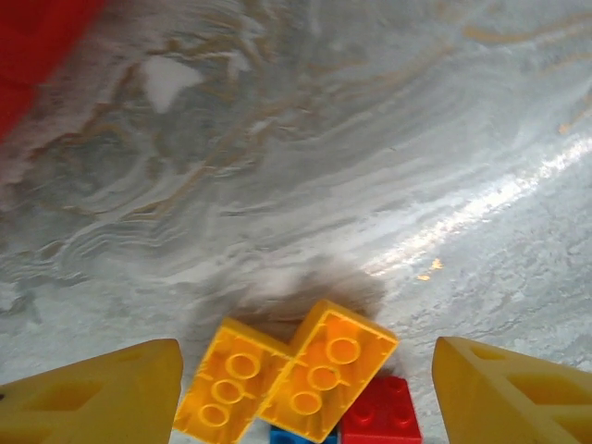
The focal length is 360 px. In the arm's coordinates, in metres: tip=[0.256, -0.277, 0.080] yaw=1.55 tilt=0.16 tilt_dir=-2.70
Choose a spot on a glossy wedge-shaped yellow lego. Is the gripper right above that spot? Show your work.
Glossy wedge-shaped yellow lego: pixel (243, 361)
Going straight down, the gripper lands at: (316, 260)
Offset right in the image ≈ -0.028 m
Offset up in the image ≈ -0.038 m
Image right, in the arm's axes = (cos(yaw), sin(yaw)) = (cos(1.55), sin(1.55)) = (0.021, 1.000)
Image up, in the arm's axes = (-sin(yaw), cos(yaw)) = (-1.000, 0.021)
Move = offset right × image right + offset up × image up = -0.028 × (0.021, 1.000) + (-0.038) × (-1.000, 0.021) = (0.037, -0.029) m
Goal = tip + move = (0.256, -0.277) + (0.037, -0.029) = (0.293, -0.306) m
Length of the move = √(0.037² + (-0.029)²) = 0.047 m
Lined up (within 0.02 m)? 0.047 ≥ 0.02, so no
